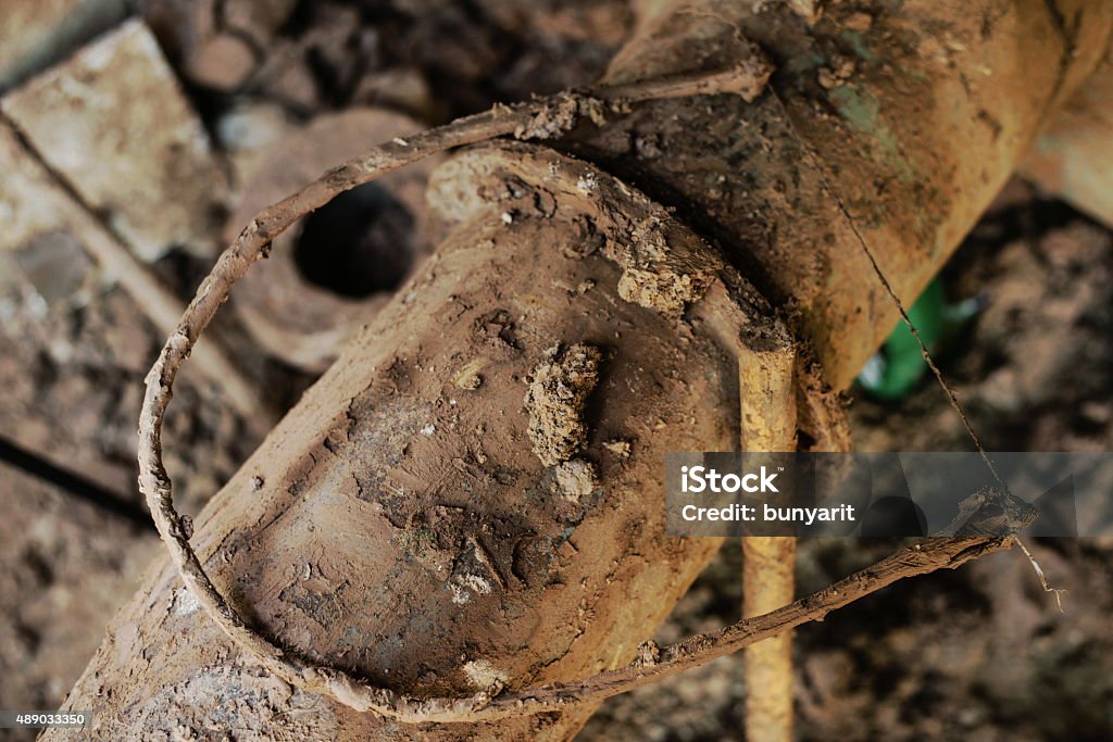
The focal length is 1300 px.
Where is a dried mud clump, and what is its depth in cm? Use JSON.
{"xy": [561, 402], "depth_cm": 67.4}
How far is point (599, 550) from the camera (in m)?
0.685
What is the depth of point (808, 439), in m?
0.757
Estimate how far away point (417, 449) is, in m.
0.678
